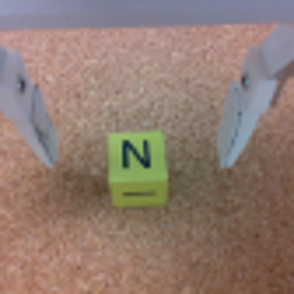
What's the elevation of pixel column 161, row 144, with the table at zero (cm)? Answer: 3.7
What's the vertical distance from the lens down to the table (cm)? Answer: 22.1
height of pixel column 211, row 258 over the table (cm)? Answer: 0.0
